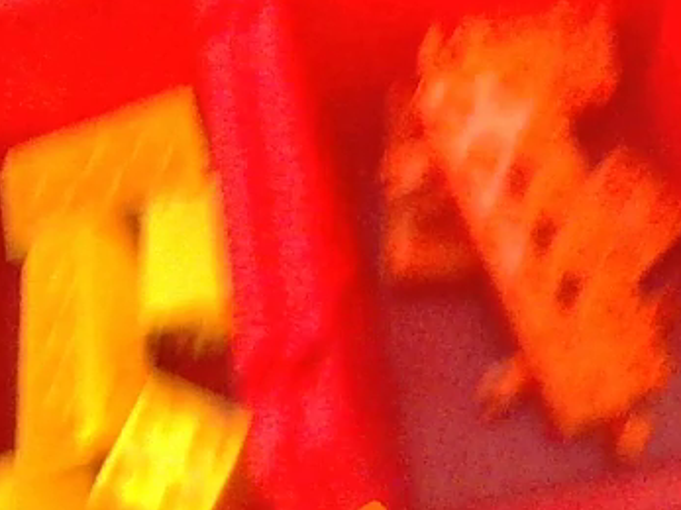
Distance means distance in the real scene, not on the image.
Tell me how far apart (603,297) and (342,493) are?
0.088m

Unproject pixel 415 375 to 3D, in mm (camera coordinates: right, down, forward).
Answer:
(22, 36, 224)

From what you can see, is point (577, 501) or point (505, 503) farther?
point (505, 503)

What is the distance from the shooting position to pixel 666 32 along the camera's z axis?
204 mm

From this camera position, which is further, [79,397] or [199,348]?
[199,348]

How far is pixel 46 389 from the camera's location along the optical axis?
21.3 cm

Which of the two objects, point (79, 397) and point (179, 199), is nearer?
point (79, 397)

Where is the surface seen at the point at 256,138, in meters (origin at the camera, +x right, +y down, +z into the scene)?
(-0.018, -0.026, 0.175)

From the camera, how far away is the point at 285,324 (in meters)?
0.156

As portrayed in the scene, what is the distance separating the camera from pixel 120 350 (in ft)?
0.683

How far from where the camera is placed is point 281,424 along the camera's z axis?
149 mm

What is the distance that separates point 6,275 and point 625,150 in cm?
20.6

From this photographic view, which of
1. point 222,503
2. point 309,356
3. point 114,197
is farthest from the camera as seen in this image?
point 114,197

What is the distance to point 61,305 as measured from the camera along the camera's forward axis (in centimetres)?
21.7

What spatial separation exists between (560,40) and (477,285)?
77mm

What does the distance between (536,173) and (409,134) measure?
0.041 meters

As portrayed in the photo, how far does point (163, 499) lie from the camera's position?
0.188 meters

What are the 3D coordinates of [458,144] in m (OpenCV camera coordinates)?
(0.031, -0.028, 0.198)

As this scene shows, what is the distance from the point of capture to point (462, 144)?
198 millimetres

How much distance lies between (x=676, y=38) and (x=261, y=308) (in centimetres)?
13.2

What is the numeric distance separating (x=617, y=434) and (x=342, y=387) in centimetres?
8.5

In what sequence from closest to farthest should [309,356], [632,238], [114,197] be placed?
[309,356], [632,238], [114,197]

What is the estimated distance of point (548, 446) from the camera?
0.682ft
